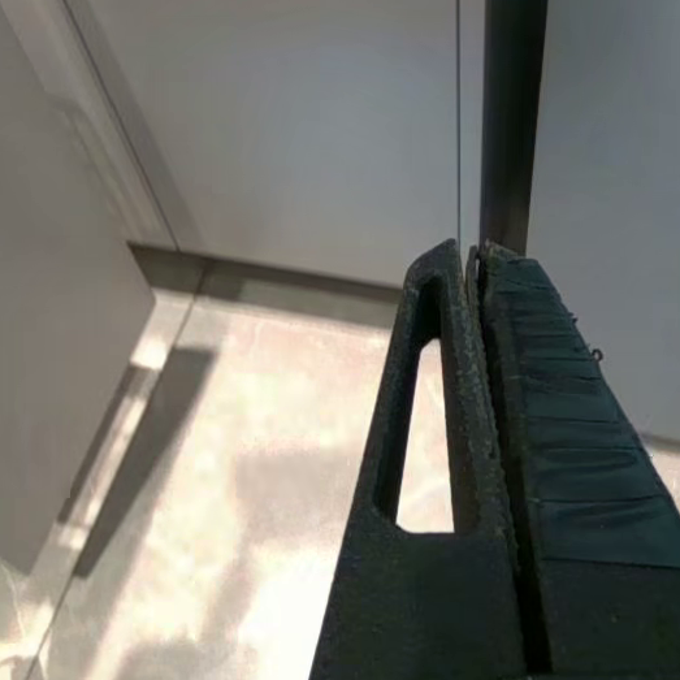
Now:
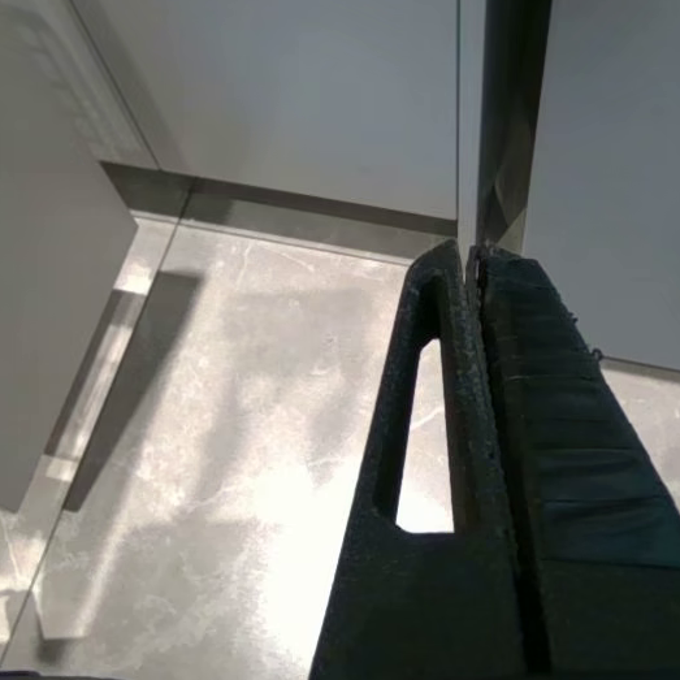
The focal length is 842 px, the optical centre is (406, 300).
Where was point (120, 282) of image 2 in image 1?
[136, 357]
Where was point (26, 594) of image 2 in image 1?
[32, 662]
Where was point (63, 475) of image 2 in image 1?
[74, 542]
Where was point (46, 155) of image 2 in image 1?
[75, 229]
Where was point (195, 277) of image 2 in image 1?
[208, 353]
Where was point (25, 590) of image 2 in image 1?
[31, 658]
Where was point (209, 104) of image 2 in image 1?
[228, 186]
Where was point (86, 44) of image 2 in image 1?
[116, 131]
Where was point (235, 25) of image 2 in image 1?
[254, 112]
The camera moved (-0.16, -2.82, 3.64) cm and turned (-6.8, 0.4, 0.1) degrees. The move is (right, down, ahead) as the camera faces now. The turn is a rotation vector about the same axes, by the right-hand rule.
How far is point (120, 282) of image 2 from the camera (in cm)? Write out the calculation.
Same point in image 1: (136, 357)
Lens distortion: small
Corrected for the turn = (136, 357) rotated by (6.8, -0.4, -0.1) degrees = (130, 257)
Disparity in y = 257 - 282 = -25 px
Pixels from centre = 257 - 300 = -43 px
Depth = (focal length × move down - pixels from centre × move ahead) / disparity = (842 × (-2.82) - (-43) × 3.64) / (-25) = (-2374.44 - (-156.52)) / (-25) = -2217.92 / (-25) = 88.7 cm
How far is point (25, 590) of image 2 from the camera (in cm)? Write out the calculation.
Same point in image 1: (31, 658)
Lens distortion: small
Corrected for the turn = (31, 658) rotated by (6.8, -0.4, -0.1) degrees = (40, 547)
Disparity in y = 547 - 590 = -43 px
Pixels from centre = 547 - 300 = 247 px
Depth = (focal length × move down - pixels from centre × move ahead) / disparity = (842 × (-2.82) - 247 × 3.64) / (-43) = (-2374.44 - 899.08) / (-43) = -3273.52 / (-43) = 76.1 cm
